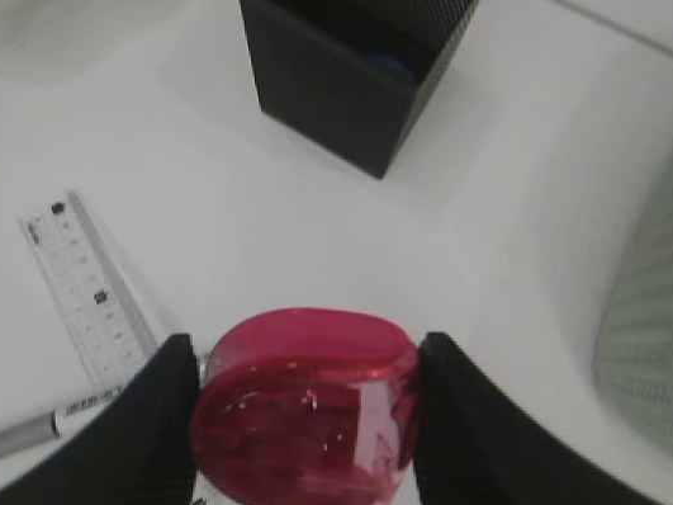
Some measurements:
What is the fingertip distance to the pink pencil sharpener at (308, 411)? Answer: 0.8 inches
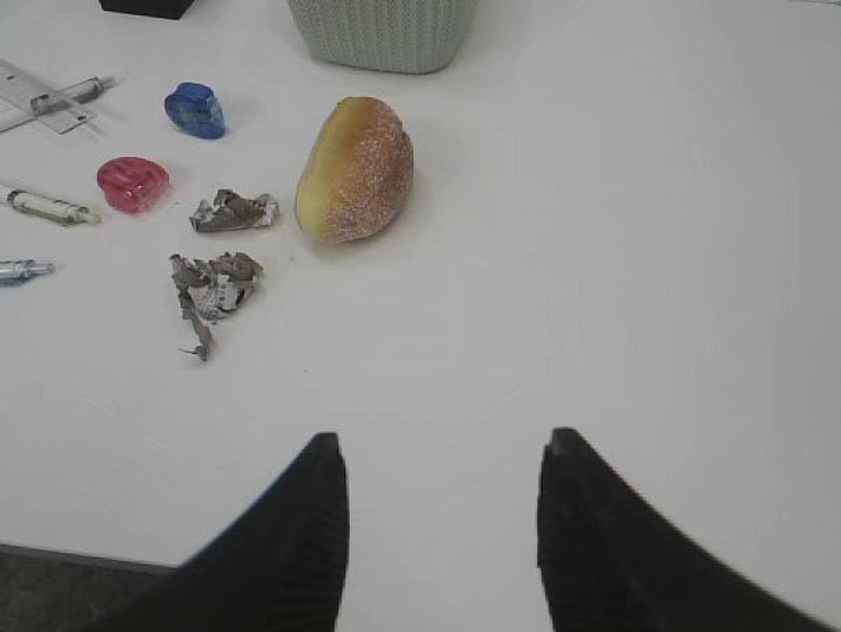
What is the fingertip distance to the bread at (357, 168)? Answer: 12.1 inches
